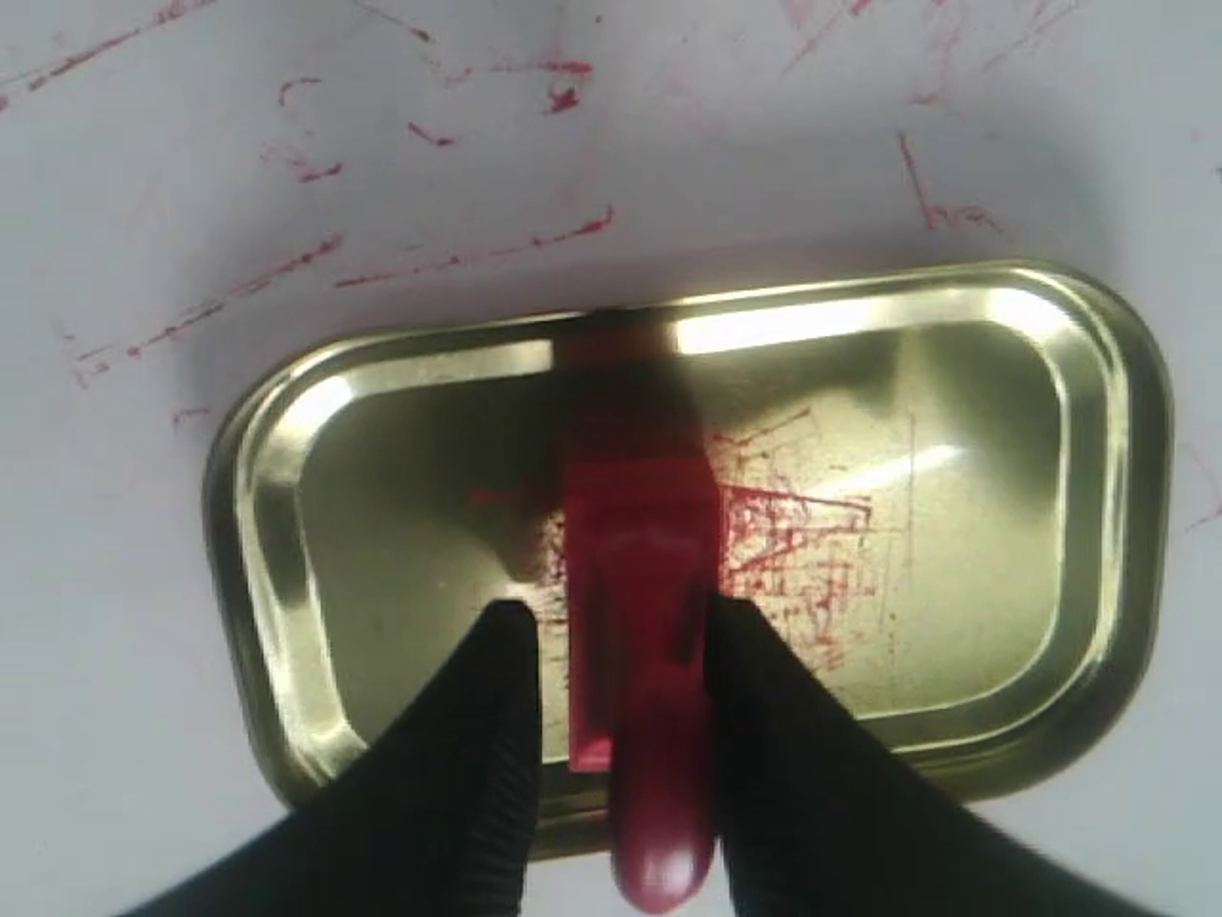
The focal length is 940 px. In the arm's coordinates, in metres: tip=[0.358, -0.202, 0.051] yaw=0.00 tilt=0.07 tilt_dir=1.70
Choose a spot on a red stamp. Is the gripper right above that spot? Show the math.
Red stamp: at (638, 553)
Where the gripper would land: (620, 666)
Error right in the image ≈ 0.002 m
Error up in the image ≈ 0.015 m
Image right, in the arm's axes = (cos(yaw), sin(yaw)) = (cos(0.00), sin(0.00)) = (1.000, 0.000)
Image up, in the arm's axes = (-sin(yaw), cos(yaw)) = (0.000, 1.000)
Move = error right * image right + error up * image up = 0.002 * (1.000, 0.000) + 0.015 * (0.000, 1.000) = (0.002, 0.015) m
Goal = tip + move = (0.358, -0.202) + (0.002, 0.015) = (0.360, -0.187) m
Distance to move = sqrt(0.002^2 + 0.015^2) = 0.015 m
Lined up (within 0.02 m)? 0.015 < 0.02, so yes
